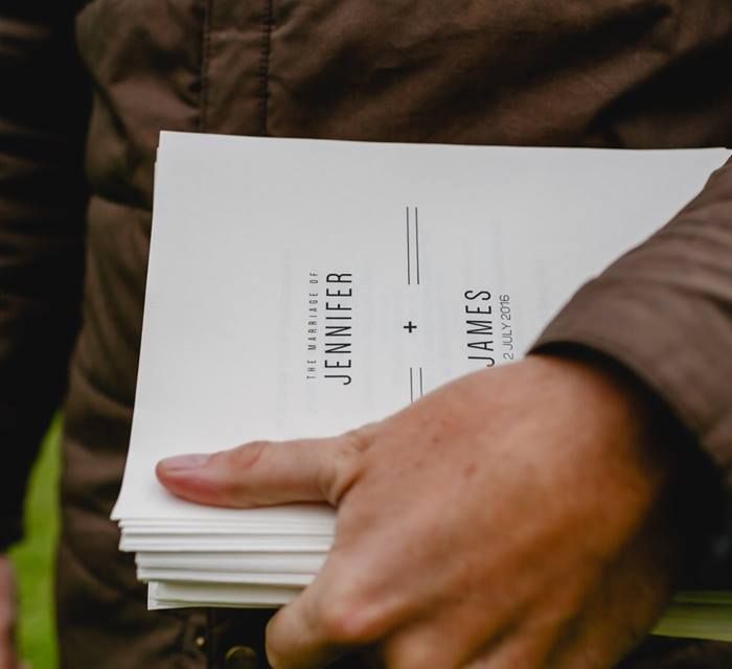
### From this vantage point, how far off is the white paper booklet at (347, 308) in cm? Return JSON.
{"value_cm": 43}

